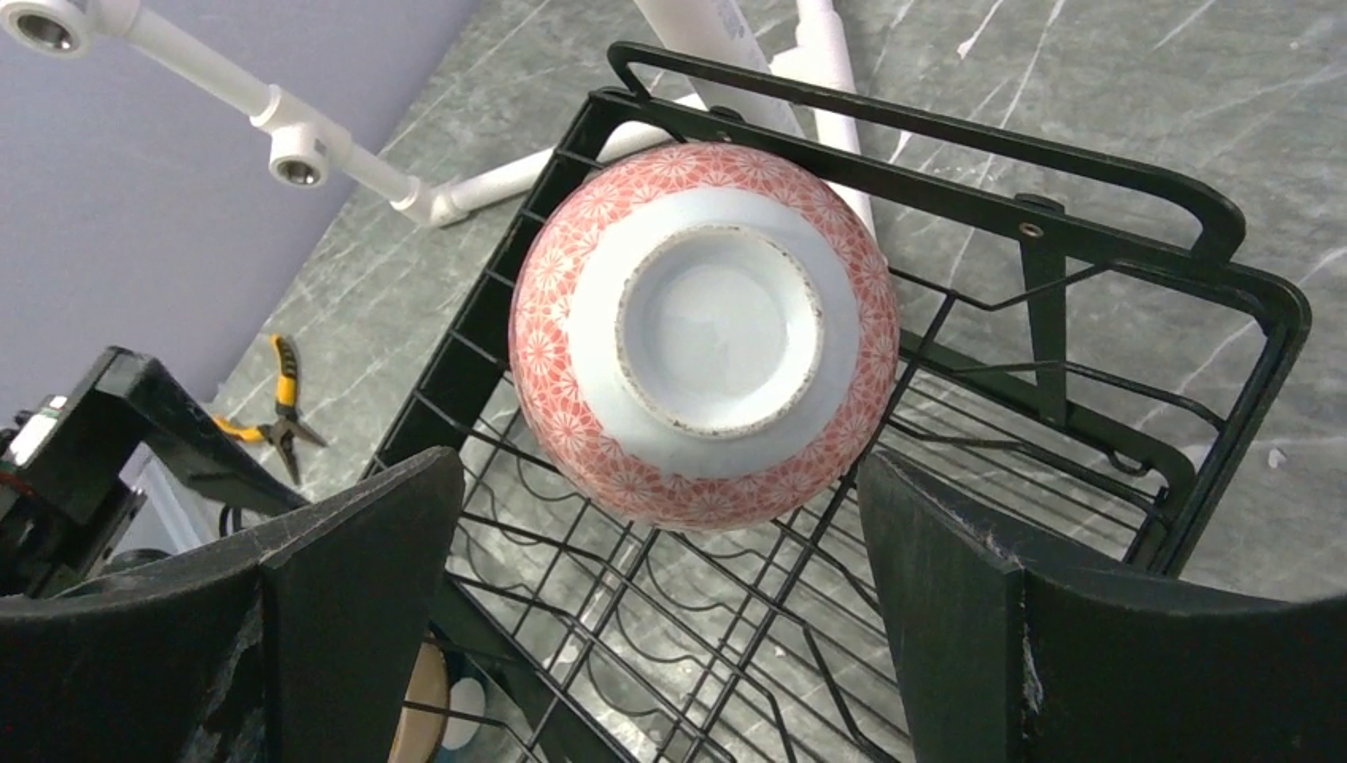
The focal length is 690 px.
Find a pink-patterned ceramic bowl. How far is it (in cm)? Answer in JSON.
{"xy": [704, 317], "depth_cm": 15.5}
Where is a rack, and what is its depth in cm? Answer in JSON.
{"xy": [675, 644], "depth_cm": 42.6}
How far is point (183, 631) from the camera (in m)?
0.07
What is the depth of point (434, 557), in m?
0.13
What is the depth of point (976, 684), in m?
0.09
